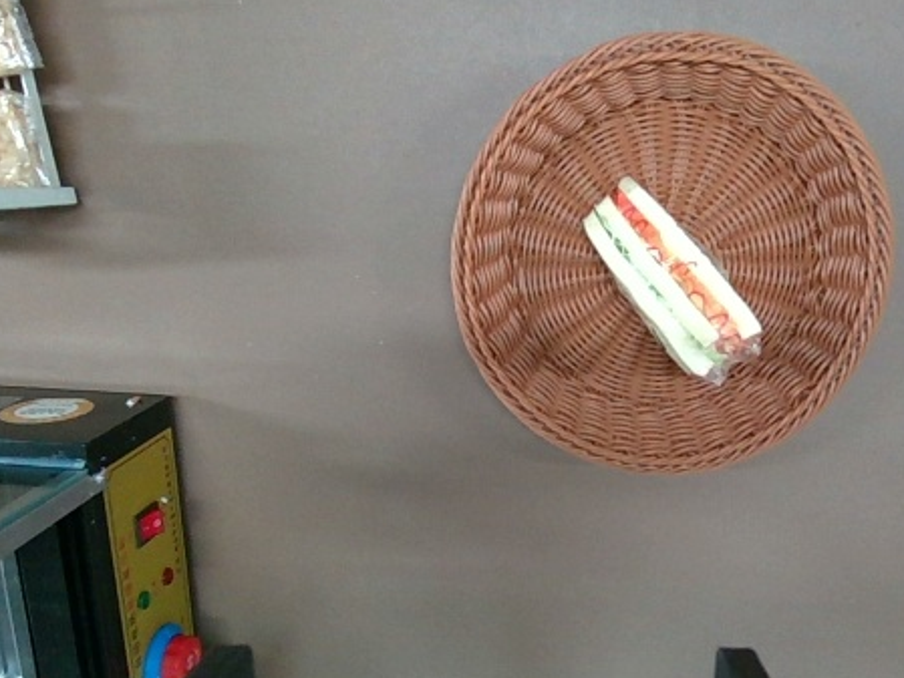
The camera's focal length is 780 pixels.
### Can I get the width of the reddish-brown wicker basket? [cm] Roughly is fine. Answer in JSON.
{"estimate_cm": 29}

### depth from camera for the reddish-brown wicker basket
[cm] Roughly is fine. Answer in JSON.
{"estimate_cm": 53}

